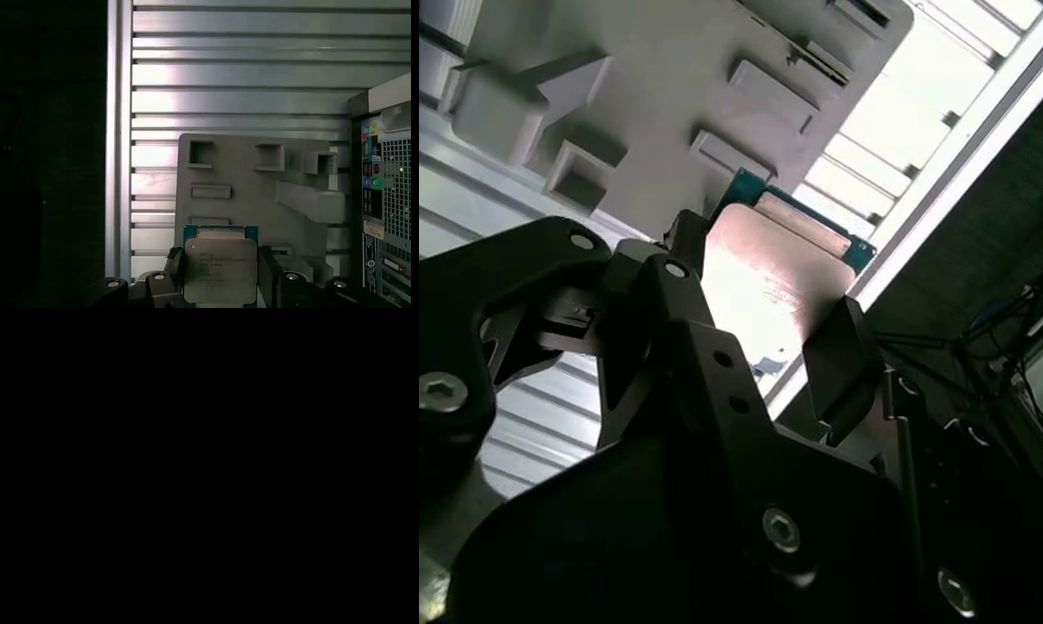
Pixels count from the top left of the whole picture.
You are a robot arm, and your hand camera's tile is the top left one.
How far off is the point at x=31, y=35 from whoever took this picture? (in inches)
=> 46.8 inches
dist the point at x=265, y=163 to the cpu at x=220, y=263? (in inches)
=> 9.3 inches
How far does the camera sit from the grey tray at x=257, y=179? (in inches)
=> 14.3 inches
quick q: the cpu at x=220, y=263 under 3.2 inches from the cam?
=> No
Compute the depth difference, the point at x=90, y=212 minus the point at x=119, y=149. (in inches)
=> 31.9 inches
